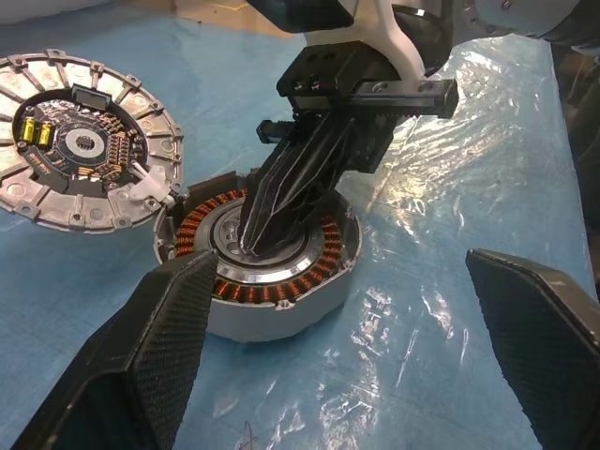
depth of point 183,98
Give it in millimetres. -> ~353 mm.
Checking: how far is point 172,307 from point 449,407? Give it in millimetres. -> ~125 mm.
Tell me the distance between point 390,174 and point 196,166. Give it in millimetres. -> ~140 mm.
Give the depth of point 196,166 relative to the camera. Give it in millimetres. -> ~264 mm.
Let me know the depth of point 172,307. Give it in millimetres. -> ~71 mm.
